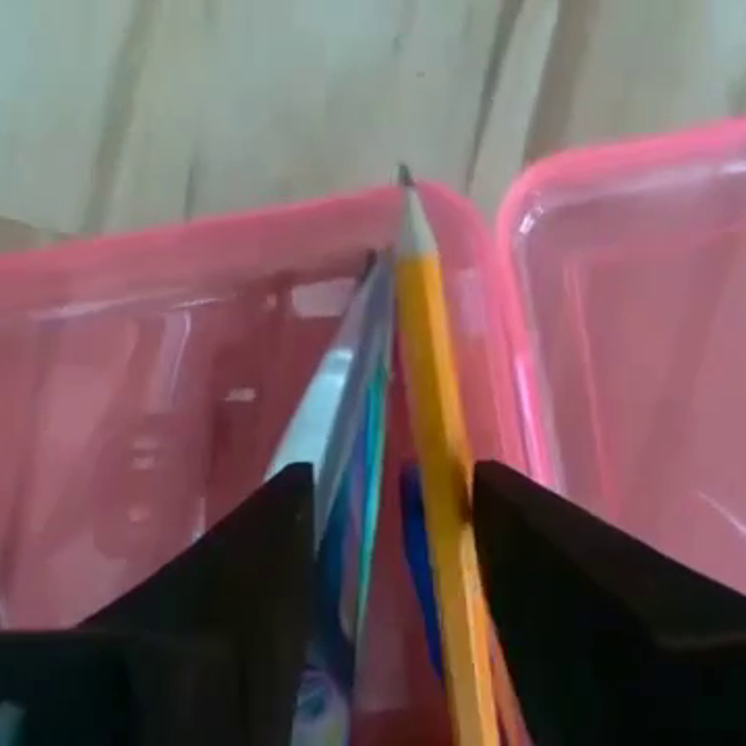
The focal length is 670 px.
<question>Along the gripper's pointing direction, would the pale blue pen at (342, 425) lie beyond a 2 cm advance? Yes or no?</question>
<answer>no</answer>
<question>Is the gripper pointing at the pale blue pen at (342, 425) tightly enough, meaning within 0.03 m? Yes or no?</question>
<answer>yes</answer>
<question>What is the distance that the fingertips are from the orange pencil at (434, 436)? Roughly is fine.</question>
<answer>The gap from the gripper tips to the orange pencil at (434, 436) is around 1 cm.</answer>
